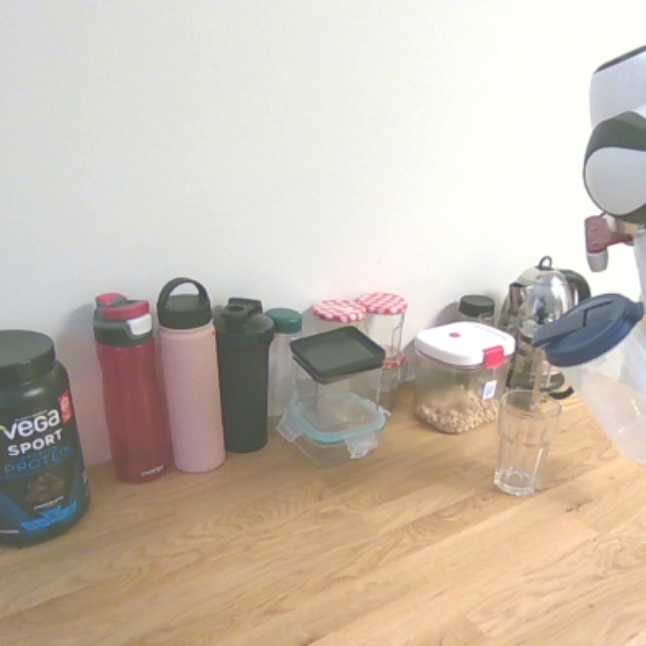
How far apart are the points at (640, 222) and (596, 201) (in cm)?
4.4
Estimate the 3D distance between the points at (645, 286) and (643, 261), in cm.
2.6
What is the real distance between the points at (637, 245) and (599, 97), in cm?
15.5
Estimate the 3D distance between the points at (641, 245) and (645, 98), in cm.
14.2
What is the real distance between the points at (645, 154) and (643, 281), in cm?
17.0
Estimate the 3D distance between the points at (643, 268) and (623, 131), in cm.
16.6
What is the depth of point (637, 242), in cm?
68.3
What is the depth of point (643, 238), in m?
0.683
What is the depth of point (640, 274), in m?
0.662
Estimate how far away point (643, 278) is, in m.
0.661
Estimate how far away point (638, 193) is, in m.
0.545
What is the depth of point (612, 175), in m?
0.552
